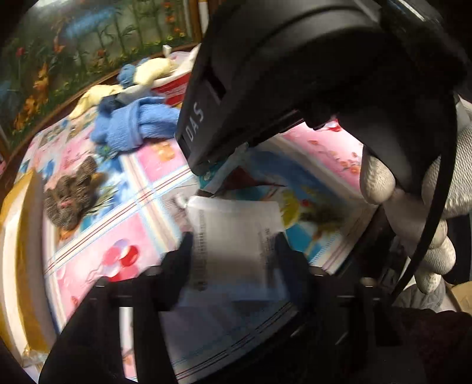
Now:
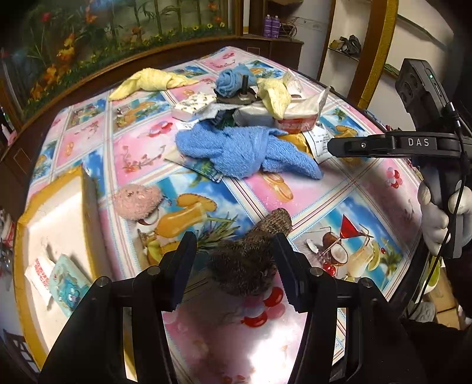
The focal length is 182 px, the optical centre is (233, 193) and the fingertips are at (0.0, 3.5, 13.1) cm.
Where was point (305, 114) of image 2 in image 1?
[176, 75]
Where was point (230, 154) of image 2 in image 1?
[111, 129]
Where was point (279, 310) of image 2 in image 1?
[133, 271]
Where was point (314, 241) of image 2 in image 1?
[185, 195]
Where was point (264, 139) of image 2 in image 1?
[134, 108]
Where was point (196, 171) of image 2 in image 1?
[101, 154]
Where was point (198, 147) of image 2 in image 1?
[96, 132]
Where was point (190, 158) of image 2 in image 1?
[97, 145]
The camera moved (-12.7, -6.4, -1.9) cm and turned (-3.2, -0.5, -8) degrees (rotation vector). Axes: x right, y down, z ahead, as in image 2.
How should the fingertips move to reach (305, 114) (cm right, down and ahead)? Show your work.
Same point in image 1: (176, 75)
Lens distortion: too large to triangulate
Depth by eye ≈ 18.4 cm
Right of the camera ≈ 8.3 cm
Down from the camera ≈ -9.0 cm
Offset = (right, down, depth) - fingertips = (8.3, -9.0, 18.4) - (0.0, 3.5, 13.1) = (8.3, -12.5, 5.3) cm
Would the fingertips close on that exact spot? no
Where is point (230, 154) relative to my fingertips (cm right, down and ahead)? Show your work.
Same point in image 1: (111, 129)
Lens distortion: too large to triangulate
Depth by eye ≈ 18.5 cm
Right of the camera = (x - centre x) × depth / focal length = (230 - 233) × 18.5 / 182 = -0.3 cm
Down from the camera = (y - centre y) × depth / focal length = (154 - 193) × 18.5 / 182 = -4.0 cm
Offset = (right, down, depth) - fingertips = (-0.3, -4.0, 18.5) - (0.0, 3.5, 13.1) = (-0.3, -7.5, 5.4) cm
Would the fingertips close on that exact spot? no
